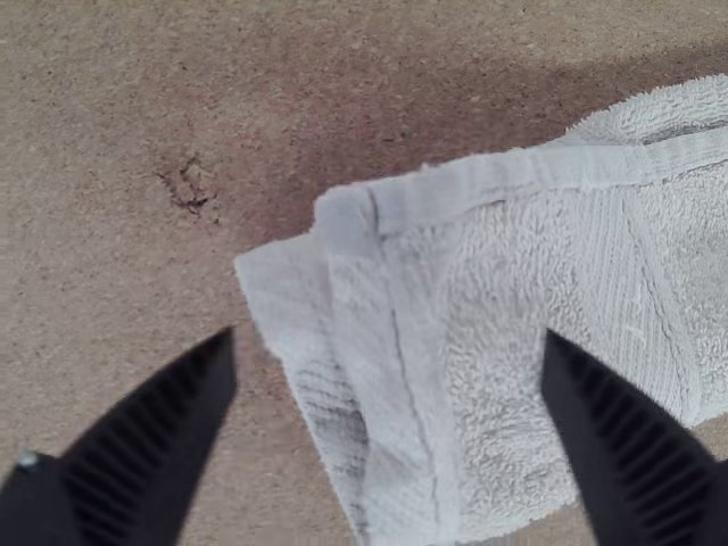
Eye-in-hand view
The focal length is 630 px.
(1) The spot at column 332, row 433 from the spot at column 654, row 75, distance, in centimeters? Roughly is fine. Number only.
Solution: 13
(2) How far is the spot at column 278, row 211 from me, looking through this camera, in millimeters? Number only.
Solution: 150
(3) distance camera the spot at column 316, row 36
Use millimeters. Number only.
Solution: 148
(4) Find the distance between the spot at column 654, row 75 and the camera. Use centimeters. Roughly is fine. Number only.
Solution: 16
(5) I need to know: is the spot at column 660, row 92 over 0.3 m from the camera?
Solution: no
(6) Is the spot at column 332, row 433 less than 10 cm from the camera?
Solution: no
